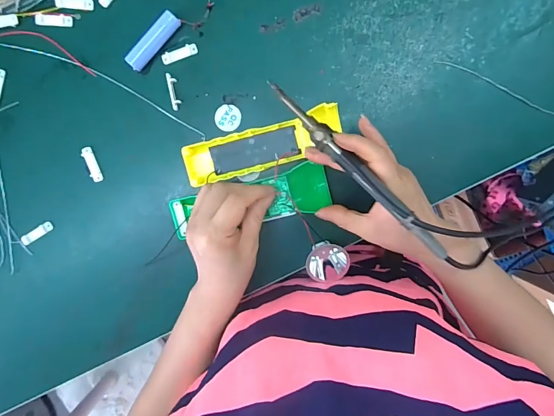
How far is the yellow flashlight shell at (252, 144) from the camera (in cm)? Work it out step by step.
Edges: (185, 170), (340, 121)
True span ≈ 16.7 cm
Span in the image = √((340 − 185)² + (170 − 121)²) = 163 px
Focal length ≈ 370 px
Depth = focal length × true span / span in the image = 370 × 16.7 / 163 = 37.9 cm
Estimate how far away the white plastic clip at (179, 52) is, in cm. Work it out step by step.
Edges: (161, 60), (197, 47)
True span ≈ 3.9 cm
Span in the image = √((197 − 161)² + (60 − 47)²) = 38 px
Depth = focal length × true span / span in the image = 370 × 3.9 / 38 = 38.0 cm
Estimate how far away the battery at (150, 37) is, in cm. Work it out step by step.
Edges: (175, 15), (131, 67)
True span ≈ 6.9 cm
Span in the image = √((175 − 131)² + (67 − 15)²) = 68 px
Depth = focal length × true span / span in the image = 370 × 6.9 / 68 = 37.5 cm
